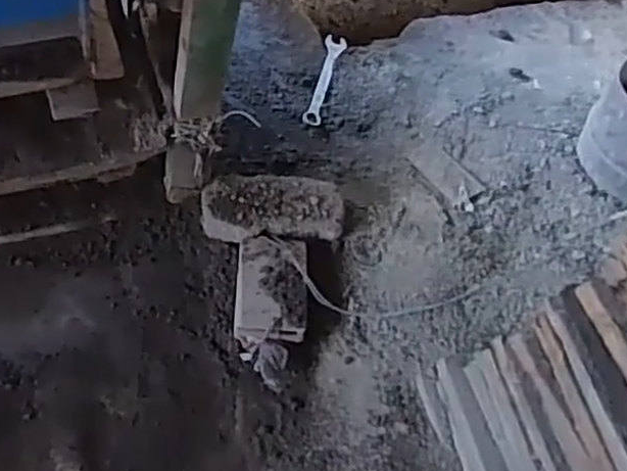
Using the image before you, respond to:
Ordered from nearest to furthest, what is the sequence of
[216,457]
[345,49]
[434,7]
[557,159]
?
[216,457] < [557,159] < [345,49] < [434,7]

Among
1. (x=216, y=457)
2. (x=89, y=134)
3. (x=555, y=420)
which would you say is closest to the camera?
(x=555, y=420)

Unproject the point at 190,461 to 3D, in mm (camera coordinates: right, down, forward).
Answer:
(-238, 416, 1373)

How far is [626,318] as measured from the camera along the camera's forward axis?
978 mm

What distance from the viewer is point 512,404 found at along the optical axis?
116.9 centimetres

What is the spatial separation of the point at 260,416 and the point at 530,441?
19.79 inches

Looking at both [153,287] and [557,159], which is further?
[557,159]

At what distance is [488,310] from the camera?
4.842 feet

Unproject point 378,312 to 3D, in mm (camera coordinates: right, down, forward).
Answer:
(119, 145, 1485)

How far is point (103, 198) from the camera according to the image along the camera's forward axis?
147.9 centimetres

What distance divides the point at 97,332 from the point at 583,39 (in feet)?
5.150

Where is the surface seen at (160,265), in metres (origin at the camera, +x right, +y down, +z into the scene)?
(-0.330, 0.061, 1.506)

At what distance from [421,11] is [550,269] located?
147.0 cm

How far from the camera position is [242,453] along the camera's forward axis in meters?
1.390

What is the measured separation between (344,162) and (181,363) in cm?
60.0

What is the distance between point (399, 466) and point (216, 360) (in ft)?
1.287

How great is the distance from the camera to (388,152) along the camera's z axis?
173.0 centimetres

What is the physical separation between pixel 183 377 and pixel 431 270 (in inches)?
21.62

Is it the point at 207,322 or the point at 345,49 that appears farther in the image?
the point at 345,49

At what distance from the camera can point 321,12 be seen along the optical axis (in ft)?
8.399

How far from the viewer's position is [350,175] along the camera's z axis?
5.451 ft

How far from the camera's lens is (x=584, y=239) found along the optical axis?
1613 mm

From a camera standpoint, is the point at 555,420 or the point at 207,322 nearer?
the point at 555,420
